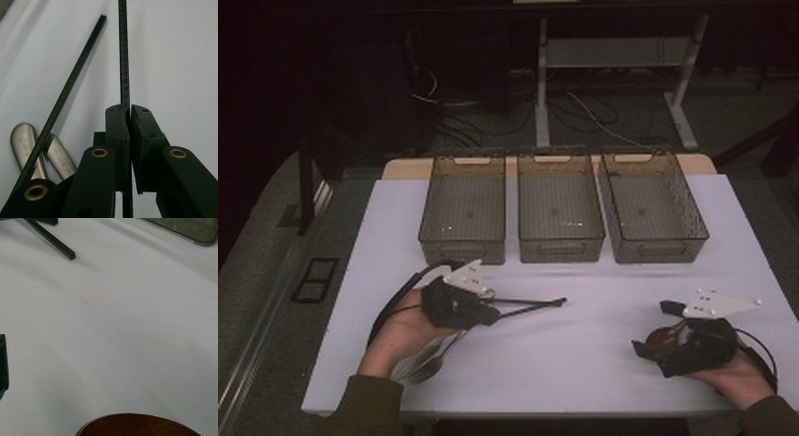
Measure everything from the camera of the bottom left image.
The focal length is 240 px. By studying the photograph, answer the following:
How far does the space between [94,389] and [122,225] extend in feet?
0.587

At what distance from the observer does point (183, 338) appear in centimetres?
15.5

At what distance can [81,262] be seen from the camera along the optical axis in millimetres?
212

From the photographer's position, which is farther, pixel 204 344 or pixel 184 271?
pixel 184 271

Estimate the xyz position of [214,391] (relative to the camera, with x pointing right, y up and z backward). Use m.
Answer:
(0.057, -0.035, -0.132)

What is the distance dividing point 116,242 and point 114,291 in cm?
6.7

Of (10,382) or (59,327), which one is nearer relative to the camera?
(10,382)

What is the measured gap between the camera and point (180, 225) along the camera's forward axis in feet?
0.723

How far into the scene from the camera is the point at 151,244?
8.66 inches

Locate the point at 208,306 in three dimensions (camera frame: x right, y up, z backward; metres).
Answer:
(0.069, 0.015, -0.170)

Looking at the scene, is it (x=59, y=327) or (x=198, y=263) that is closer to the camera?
(x=59, y=327)

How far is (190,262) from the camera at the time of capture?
0.659ft

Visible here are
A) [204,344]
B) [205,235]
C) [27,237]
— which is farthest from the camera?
[27,237]

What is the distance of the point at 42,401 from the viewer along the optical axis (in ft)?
0.443

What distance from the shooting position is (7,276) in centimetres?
20.8

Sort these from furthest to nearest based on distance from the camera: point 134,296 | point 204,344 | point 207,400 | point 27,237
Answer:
point 27,237, point 134,296, point 204,344, point 207,400

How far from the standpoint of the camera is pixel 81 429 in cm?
10.9

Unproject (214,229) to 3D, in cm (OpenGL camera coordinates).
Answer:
(8.8, 8.2, -20.4)

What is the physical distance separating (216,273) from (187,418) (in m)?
0.119

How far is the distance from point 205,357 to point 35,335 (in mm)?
111

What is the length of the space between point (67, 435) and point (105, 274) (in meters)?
0.128

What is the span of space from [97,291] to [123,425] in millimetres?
107

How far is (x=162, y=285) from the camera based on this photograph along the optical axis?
18.6 cm
